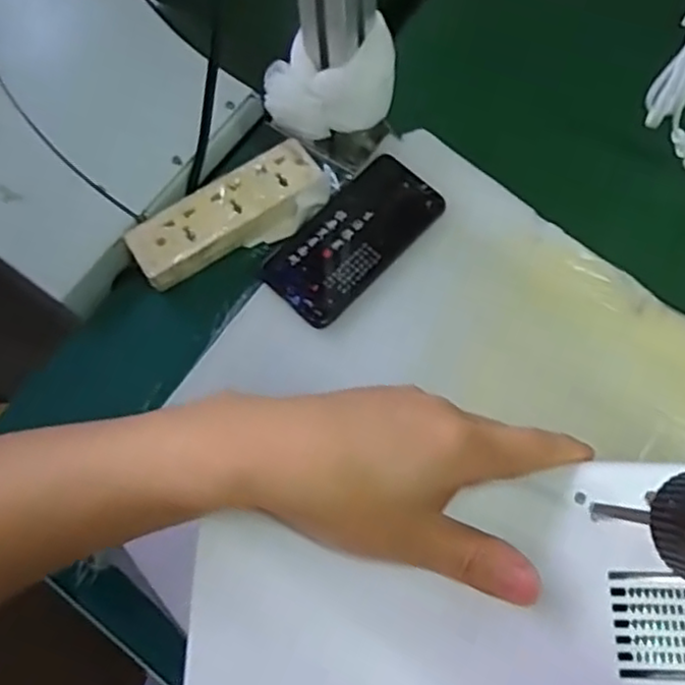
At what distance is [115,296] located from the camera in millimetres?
589

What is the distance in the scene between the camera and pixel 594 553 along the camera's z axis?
1.020 ft

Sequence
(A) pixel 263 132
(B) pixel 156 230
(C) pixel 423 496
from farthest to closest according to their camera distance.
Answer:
(A) pixel 263 132 > (B) pixel 156 230 > (C) pixel 423 496

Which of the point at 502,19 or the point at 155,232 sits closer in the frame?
the point at 155,232

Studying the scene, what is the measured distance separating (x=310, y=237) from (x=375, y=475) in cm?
31.5

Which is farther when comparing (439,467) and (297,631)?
(297,631)

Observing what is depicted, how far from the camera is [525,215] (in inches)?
22.59

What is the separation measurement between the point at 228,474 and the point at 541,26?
2.162 ft

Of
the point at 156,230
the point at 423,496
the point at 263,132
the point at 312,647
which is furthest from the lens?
the point at 263,132

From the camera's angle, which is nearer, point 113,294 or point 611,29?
point 113,294

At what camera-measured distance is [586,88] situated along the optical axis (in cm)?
74.5

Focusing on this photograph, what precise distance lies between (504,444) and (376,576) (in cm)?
8.6

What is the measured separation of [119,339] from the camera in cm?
58.6

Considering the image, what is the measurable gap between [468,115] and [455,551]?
0.599 m

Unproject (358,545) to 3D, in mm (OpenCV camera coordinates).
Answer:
(6, 80, 286)

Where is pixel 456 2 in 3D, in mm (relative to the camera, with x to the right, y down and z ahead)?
(125, -375, 720)

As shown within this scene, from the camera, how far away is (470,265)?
22.51 inches

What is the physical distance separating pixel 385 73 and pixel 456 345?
225 mm

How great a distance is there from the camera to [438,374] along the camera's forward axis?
56.9 cm

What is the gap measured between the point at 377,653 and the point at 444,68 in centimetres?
62.6

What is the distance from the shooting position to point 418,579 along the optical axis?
327mm

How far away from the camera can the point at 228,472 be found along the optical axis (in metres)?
0.278

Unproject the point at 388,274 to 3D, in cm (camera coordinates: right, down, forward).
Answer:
(3.7, -5.8, 56.3)
